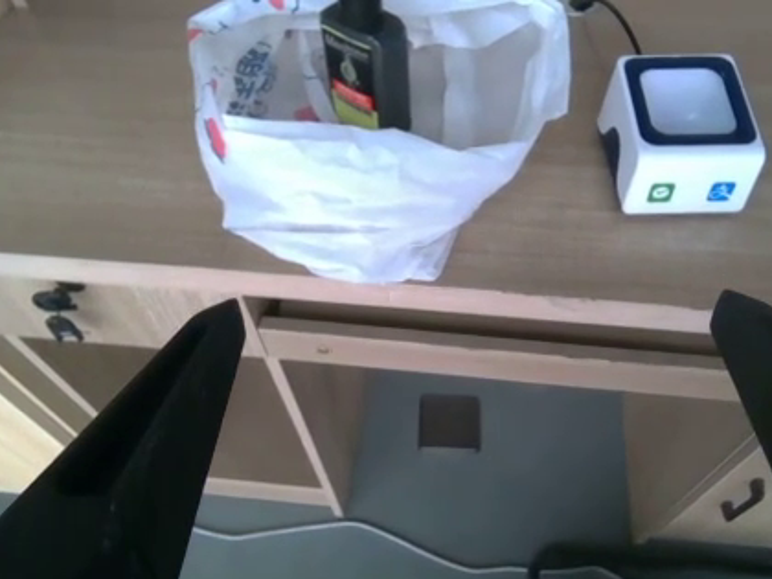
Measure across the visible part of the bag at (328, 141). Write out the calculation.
Physical span ≈ 21.8 cm
Opposite edges: (199, 141), (533, 141)
Span in the image = 533 - 199 = 334 px
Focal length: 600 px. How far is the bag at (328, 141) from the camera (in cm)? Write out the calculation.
Distance = focal length × physical span / span in the image = 600 × 21.8 / 334 = 39.2 cm
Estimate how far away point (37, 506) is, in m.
0.077
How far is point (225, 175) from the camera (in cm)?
39.2
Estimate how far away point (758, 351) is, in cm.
10.9
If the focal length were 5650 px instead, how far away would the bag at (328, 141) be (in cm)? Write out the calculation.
Distance = focal length × physical span / span in the image = 5650 × 21.8 / 334 = 368.8 cm
